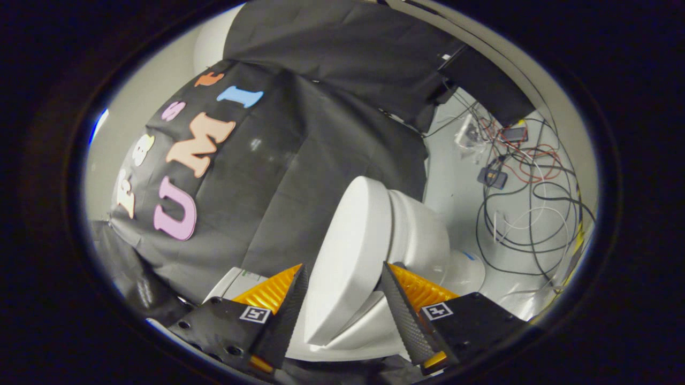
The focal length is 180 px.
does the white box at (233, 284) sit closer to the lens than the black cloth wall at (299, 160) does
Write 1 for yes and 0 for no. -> 1
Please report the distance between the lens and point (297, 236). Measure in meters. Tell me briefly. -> 0.678 m from the camera.
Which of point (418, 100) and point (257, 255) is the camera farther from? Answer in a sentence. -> I think point (418, 100).
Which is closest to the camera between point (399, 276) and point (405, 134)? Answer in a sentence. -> I'd say point (399, 276).
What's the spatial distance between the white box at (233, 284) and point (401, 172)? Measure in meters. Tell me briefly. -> Looks like 0.845 m.
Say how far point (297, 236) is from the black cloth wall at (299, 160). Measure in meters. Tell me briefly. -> Around 0.368 m.
